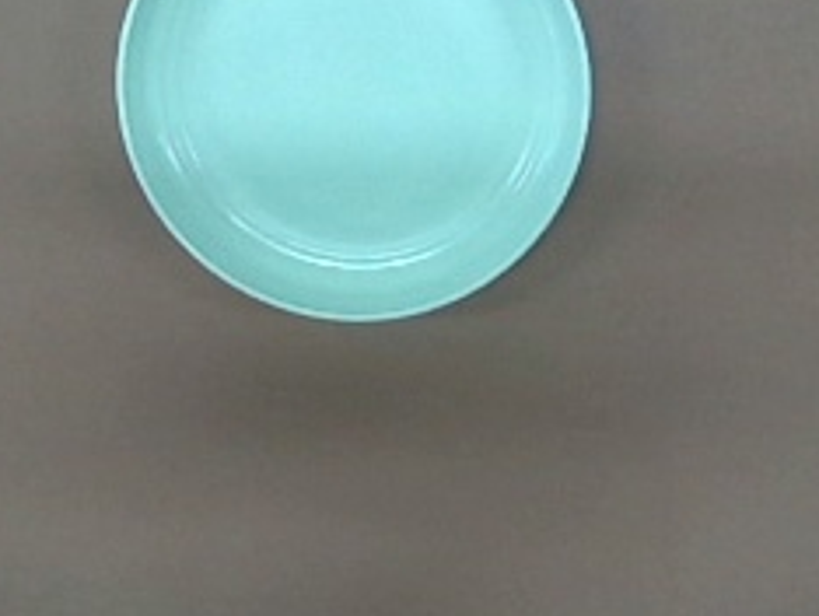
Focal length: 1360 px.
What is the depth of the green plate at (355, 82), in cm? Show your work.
Physical span ≈ 19.7 cm
Edges: (120, 87), (589, 87)
Apparent span = 589 − 120 = 469 px
Depth = focal length × physical span ÷ apparent span = 1360 × 19.7 ÷ 469 = 57.1 cm
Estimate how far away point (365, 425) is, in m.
0.637
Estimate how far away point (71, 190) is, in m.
0.610
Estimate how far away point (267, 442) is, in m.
0.642
